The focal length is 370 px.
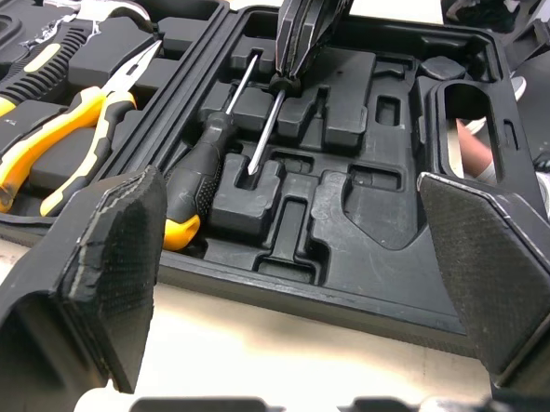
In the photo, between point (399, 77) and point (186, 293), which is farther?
point (399, 77)

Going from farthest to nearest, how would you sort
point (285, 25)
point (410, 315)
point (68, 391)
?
point (285, 25)
point (410, 315)
point (68, 391)

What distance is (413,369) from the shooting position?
150 millimetres

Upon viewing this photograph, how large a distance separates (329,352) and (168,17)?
27.2 cm

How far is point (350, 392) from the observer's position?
0.145 m

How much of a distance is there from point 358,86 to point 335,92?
1.8 cm

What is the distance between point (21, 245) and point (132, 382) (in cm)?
17.5

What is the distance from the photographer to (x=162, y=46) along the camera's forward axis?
260 mm

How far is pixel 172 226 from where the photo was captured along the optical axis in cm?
16.4

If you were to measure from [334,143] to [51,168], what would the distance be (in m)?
0.155

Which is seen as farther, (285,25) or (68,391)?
(285,25)

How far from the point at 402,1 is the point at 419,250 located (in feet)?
1.067

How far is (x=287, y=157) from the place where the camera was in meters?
0.218

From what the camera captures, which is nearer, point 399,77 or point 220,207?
point 220,207

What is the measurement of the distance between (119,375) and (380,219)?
0.486 feet

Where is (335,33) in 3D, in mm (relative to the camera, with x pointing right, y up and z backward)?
(47, 134, -280)

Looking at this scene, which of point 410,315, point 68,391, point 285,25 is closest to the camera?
point 68,391

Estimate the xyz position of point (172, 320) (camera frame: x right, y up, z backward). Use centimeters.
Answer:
(-4.8, -5.4, -17.0)

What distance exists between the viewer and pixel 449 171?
0.186 meters

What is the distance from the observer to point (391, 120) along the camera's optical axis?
0.244 m

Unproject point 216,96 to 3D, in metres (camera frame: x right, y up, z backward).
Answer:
(-0.036, 0.067, -0.223)

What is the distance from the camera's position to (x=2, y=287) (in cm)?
5.5

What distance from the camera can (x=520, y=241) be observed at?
2.54 inches
